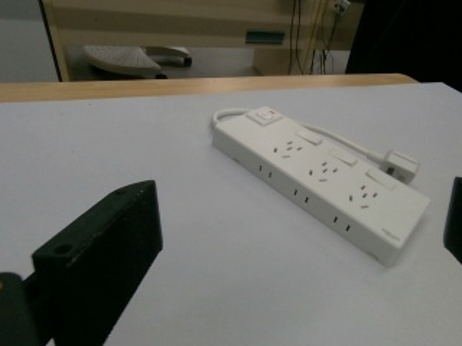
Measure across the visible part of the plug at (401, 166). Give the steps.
Physical size ≈ 3.4 cm
Edge pixels: (384, 158), (415, 173)
Size in pixels = √((415 − 384)² + (173 − 158)²) = 34 px
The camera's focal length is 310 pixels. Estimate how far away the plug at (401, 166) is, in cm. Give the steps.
Depth = focal length × physical size / size in pixels = 310 × 3.4 / 34 = 31.0 cm
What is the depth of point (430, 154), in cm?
41.3
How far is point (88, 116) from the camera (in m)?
0.344
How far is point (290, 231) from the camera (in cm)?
26.5
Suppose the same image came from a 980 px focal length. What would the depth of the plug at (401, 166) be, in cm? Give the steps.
Depth = focal length × physical size / size in pixels = 980 × 3.4 / 34 = 98.0 cm
